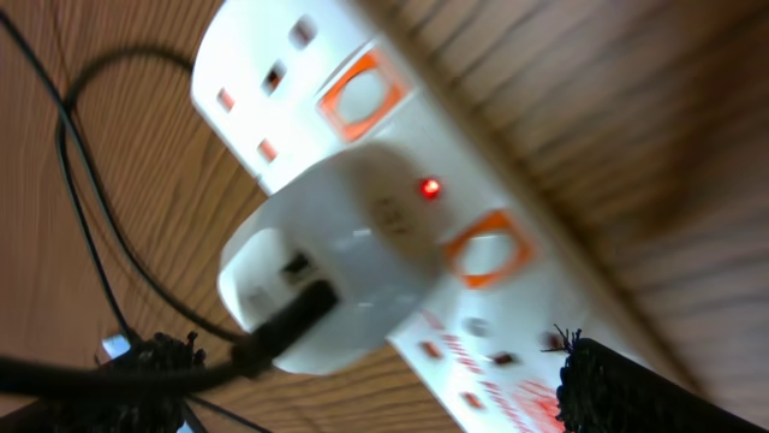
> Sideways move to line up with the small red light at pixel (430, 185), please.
0.013 meters to the right
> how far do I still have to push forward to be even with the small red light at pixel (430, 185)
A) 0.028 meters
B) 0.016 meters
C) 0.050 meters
A
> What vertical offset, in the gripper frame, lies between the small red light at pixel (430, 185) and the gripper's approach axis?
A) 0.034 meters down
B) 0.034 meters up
B
